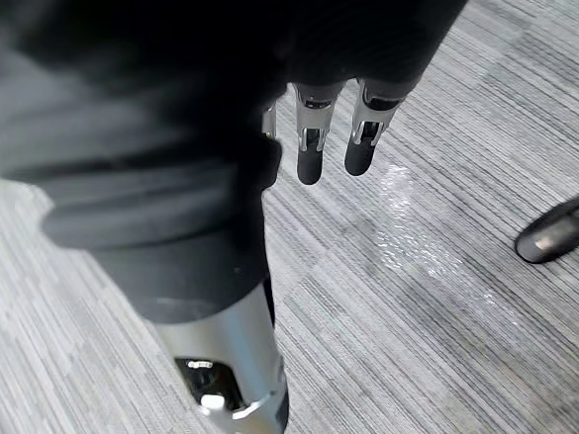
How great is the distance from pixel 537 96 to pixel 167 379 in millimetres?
1014

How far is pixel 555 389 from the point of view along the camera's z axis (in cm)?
45.1

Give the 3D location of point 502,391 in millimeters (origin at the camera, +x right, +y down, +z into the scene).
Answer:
(355, 293, 479)

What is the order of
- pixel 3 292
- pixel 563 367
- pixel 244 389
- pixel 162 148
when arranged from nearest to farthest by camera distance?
pixel 162 148 < pixel 244 389 < pixel 563 367 < pixel 3 292

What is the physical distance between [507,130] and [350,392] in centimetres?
56.3

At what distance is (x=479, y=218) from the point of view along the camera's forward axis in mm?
520

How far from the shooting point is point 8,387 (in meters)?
1.161

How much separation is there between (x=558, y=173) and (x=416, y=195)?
0.220 metres

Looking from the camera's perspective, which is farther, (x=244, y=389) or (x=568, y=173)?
(x=568, y=173)

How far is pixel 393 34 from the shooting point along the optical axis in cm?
6.3

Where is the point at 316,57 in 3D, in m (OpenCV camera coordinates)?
(0.006, -0.034, 0.066)

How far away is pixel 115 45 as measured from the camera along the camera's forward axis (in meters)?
0.041

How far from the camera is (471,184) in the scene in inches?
21.00

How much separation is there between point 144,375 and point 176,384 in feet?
0.427

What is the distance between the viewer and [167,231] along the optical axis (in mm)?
53

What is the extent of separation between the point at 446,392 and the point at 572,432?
18.5cm

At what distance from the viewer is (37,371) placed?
3.500 feet

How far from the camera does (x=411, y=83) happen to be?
84 millimetres

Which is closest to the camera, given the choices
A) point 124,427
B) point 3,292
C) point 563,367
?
point 563,367

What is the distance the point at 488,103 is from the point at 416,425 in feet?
1.951

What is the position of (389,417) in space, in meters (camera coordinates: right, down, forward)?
(0.185, 0.372, 0.535)

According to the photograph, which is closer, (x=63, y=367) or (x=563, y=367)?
(x=563, y=367)

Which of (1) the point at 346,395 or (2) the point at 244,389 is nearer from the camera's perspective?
(2) the point at 244,389
